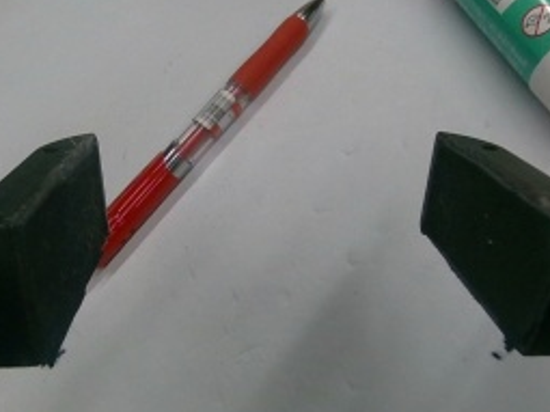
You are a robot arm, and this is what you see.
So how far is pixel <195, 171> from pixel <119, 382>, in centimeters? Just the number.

7.9

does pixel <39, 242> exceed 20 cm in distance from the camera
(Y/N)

N.

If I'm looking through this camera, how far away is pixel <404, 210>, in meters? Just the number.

0.152

